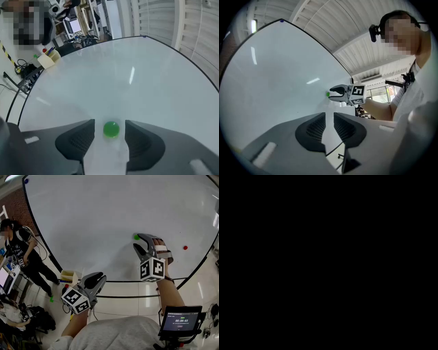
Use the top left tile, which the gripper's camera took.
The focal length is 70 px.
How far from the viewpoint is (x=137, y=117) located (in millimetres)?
104

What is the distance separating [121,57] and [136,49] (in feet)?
0.331

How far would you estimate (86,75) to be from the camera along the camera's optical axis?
20.9 centimetres

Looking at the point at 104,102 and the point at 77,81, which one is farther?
the point at 77,81

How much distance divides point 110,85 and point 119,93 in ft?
0.110

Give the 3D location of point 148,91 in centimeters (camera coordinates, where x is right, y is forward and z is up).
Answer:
(8.3, 13.1, -0.8)

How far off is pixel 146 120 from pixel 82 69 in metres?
0.245

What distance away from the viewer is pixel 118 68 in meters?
0.199

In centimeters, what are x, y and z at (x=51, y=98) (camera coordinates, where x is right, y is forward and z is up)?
(-17.8, 17.0, -3.4)

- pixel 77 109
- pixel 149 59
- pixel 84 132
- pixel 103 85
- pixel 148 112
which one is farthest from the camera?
pixel 149 59

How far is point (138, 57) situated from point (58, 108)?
298 mm

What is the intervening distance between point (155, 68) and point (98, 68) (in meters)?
0.181

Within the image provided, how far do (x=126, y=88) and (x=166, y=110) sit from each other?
0.093m

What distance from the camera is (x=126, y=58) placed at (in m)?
0.231

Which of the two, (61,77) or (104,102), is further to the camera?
(61,77)

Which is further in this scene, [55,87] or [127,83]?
[55,87]

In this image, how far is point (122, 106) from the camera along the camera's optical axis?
122mm

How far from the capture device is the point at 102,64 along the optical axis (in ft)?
0.767

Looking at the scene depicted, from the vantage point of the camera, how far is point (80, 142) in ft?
0.196

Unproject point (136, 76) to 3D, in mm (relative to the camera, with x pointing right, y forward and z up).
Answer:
(70, 166, 29)

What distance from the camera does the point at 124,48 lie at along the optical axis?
0.305m

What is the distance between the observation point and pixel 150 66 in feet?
0.603

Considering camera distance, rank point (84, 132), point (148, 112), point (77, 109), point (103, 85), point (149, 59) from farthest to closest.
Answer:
point (149, 59), point (103, 85), point (77, 109), point (148, 112), point (84, 132)
